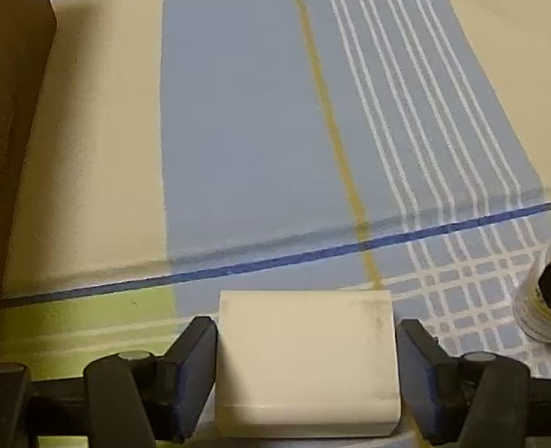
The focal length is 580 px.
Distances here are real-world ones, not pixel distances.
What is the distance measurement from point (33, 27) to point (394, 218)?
0.184 m

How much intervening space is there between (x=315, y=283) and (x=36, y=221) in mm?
112

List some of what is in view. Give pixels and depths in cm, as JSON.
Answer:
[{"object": "white rectangular plastic block", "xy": [307, 361], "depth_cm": 15.6}, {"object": "checked bedsheet", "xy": [479, 44], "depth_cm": 25.8}]

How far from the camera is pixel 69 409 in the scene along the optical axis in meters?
0.094

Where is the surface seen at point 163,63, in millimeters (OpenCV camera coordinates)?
(-52, -73, 259)

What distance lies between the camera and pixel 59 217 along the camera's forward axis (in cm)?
21.9

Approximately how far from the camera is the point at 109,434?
0.078 metres

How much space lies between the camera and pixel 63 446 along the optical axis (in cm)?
17.3

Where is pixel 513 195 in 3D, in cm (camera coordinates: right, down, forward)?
(9.3, -1.0, 21.5)

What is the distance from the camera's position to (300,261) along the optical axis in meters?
0.206

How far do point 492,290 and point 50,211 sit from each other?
17.1cm

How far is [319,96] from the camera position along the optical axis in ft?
0.801

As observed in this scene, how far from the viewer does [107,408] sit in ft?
0.284

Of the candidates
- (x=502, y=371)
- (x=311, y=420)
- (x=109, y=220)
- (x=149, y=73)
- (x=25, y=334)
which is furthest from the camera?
(x=149, y=73)

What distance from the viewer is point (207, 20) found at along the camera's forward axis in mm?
273

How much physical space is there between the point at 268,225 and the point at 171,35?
116 millimetres

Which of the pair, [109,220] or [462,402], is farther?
[109,220]

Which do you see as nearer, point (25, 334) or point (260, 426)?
point (260, 426)
